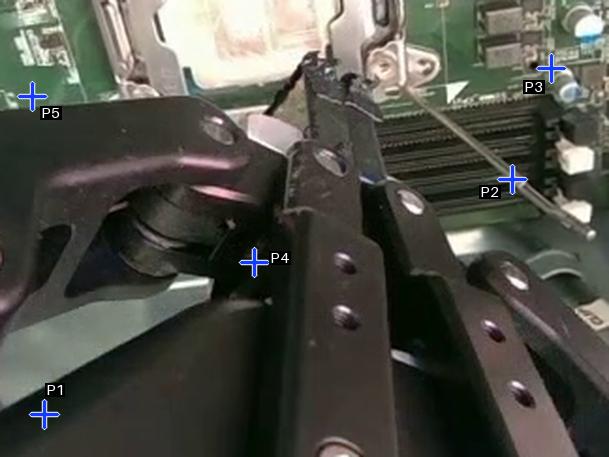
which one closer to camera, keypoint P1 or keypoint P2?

keypoint P1

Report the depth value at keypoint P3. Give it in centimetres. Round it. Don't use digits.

twenty-two centimetres

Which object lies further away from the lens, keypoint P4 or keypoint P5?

keypoint P5

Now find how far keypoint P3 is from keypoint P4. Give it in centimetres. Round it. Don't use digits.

fifteen centimetres

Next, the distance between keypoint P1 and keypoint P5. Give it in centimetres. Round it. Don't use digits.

seventeen centimetres

